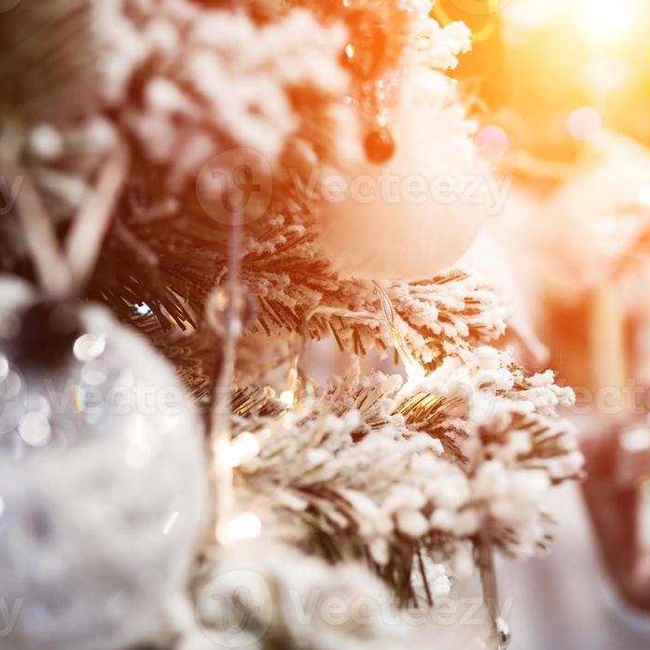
> width of the hanging string near column 225, row 376?
0.4 centimetres
> distance from camera to the hanging string near column 225, row 376?
A: 49.4 centimetres
B: 17.8 centimetres
C: 29.7 centimetres
C
> Check the length of the hanging string near column 225, row 376.
A: 9.3 centimetres
B: 4.9 centimetres
A
